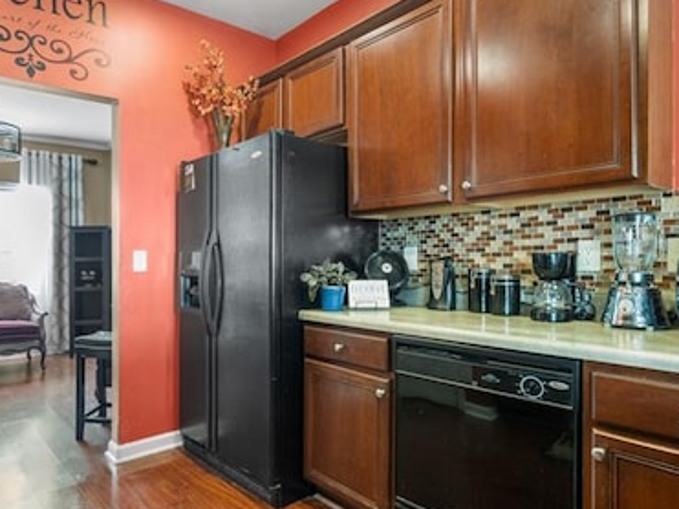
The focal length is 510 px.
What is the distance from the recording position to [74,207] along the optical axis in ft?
19.7

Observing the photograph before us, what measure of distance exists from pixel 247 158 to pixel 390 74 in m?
0.78

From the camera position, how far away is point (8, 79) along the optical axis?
2379mm

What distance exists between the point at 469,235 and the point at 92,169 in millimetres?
5366

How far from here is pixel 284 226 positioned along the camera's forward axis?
2.38 metres

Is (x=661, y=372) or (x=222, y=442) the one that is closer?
(x=661, y=372)

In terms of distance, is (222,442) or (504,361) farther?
(222,442)

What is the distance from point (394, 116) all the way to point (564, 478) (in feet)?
5.30

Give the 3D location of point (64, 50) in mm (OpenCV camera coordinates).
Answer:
(-1495, -1108, 2573)

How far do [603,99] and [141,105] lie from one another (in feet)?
7.63

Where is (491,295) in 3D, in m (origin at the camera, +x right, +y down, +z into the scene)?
(0.65, 0.18, 2.38)

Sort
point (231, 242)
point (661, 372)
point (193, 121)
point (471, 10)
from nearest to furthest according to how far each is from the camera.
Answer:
point (661, 372), point (471, 10), point (231, 242), point (193, 121)

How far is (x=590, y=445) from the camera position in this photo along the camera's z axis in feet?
5.07

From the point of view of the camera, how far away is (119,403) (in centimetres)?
276

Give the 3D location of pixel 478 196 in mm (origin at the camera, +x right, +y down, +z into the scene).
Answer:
(546, -234, 2188)

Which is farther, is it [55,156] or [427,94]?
[55,156]

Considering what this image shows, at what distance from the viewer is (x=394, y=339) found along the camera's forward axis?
6.64ft

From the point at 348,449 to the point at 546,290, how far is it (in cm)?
104

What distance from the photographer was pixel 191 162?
2.92 m

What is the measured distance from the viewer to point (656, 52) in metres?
1.82

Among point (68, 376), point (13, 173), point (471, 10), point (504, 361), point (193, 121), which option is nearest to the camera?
point (504, 361)

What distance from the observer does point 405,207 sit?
2.45 m

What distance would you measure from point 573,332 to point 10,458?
2.94 m
